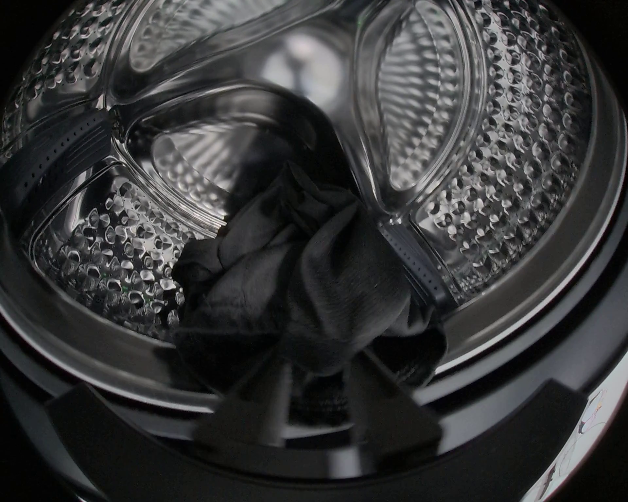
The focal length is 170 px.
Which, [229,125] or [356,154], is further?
[356,154]

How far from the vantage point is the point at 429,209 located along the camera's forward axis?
0.238 m

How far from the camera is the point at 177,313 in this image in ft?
0.482

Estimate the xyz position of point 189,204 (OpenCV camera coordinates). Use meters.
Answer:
(-0.190, -0.071, 0.221)

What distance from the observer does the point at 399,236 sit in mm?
230

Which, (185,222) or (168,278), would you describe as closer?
(168,278)

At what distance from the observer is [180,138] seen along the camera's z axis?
149 mm

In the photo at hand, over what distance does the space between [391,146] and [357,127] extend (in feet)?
0.241

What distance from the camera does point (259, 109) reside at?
0.433ft

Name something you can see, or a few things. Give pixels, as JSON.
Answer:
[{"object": "crumpled dark garment", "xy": [308, 275]}, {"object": "steel drum", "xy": [517, 164]}]

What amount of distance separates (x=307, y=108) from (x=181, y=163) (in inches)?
7.04

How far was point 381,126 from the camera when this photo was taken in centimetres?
16.7

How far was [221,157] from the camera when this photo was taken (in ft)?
0.595

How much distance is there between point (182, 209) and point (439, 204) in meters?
0.397

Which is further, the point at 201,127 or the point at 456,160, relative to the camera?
the point at 456,160

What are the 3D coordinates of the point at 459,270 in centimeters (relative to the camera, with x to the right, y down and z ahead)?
(18.8, 2.6, 17.7)

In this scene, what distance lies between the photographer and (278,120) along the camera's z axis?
0.147m

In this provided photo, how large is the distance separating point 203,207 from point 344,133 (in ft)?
0.740
